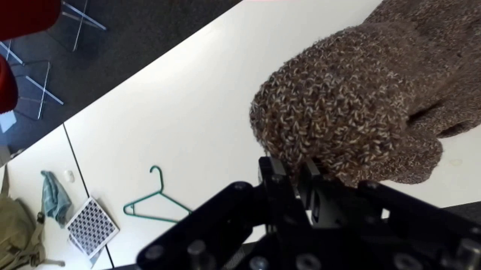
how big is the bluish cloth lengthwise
0.23 metres.
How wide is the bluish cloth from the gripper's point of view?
0.14 metres.
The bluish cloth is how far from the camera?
1.28 metres.
